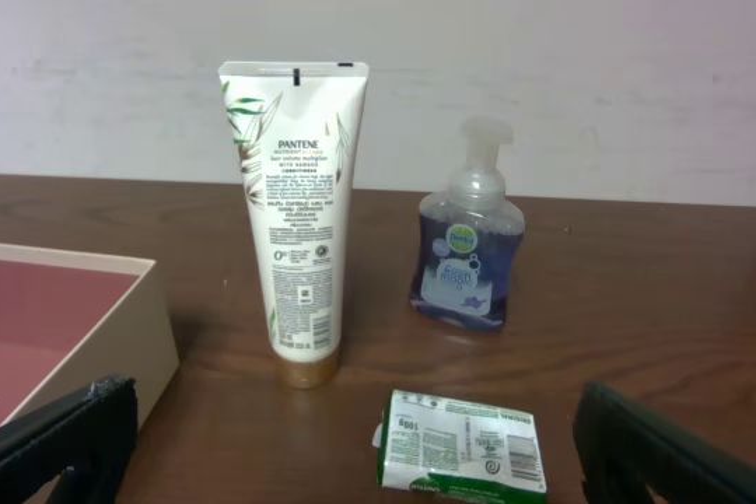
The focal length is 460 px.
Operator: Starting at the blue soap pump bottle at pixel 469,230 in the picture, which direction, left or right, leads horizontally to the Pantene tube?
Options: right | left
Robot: left
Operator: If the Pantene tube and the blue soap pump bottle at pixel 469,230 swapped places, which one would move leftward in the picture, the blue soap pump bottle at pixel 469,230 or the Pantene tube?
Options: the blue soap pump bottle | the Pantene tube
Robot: the blue soap pump bottle
